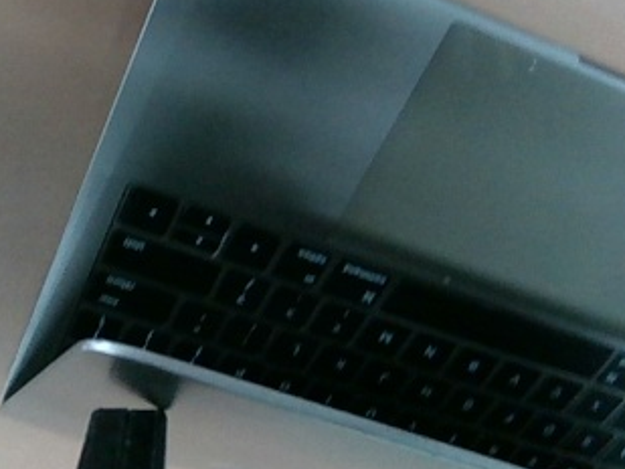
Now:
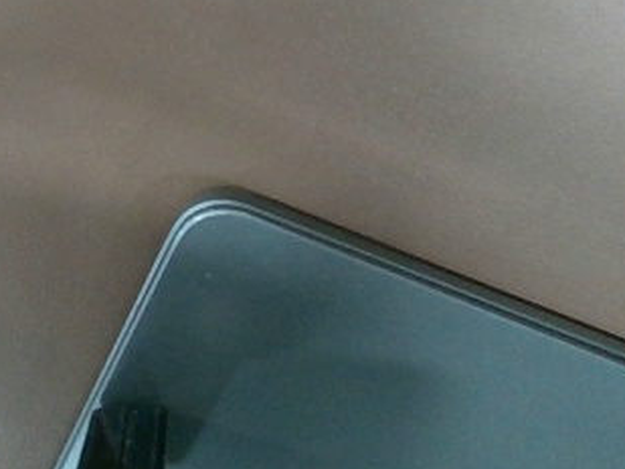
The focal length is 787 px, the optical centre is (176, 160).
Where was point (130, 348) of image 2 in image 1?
[155, 23]
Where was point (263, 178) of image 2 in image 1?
out of view
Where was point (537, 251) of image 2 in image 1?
out of view
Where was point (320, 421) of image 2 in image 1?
[285, 78]
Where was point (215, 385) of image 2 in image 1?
[213, 50]
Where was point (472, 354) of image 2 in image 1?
[385, 22]
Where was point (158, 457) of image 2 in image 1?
on the gripper
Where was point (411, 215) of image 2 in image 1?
out of view
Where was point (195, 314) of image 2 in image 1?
out of view
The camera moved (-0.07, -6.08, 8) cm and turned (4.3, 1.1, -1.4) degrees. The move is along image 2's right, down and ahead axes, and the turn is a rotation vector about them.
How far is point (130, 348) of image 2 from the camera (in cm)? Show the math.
Match in image 1: (155, 23)
Lens distortion: small
With the camera's turn undone = (155, 23) rotated by (-4.3, -1.1, 1.4) degrees = (143, 82)
Parallax in y = 82 - 348 = -266 px
Pixels from centre = 82 - 160 = -78 px
Depth = (focal length * move down - pixels from centre * move ahead) / parallax = (787 * (-6.08) - (-78) * 8) / (-266) = (-4784.96 - (-624)) / (-266) = -4160.96 / (-266) = 15.6 cm
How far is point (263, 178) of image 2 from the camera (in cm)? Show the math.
Match in image 1: out of view, so can't triangulate
Depth by eye ≈ 14.5 cm
